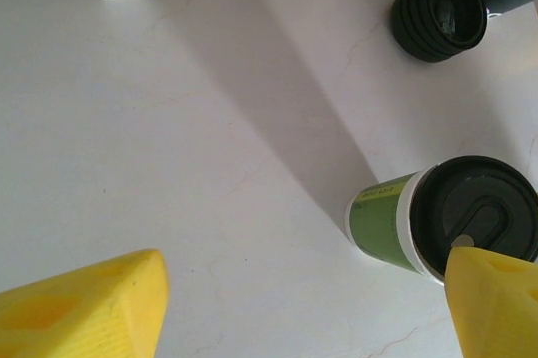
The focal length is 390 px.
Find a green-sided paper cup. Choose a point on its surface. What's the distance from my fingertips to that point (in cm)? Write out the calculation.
Where the fingertips would meet: at (306, 268), depth ≈ 9.4 cm
Green-sided paper cup: at (469, 200), depth ≈ 26.6 cm
Forward = object depth − fingertip depth = 26.6 − 9.4 = 17.2 cm
Right of the fingertips ≈ 11.4 cm
Down from the fingertips ≈ 1.8 cm
Straight-line distance = √(forward² + right² + down²) = √(17.2² + 11.4² + 1.8²) = 20.7 cm
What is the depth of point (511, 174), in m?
0.271
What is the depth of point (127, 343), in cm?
7.5
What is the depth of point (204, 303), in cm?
30.2
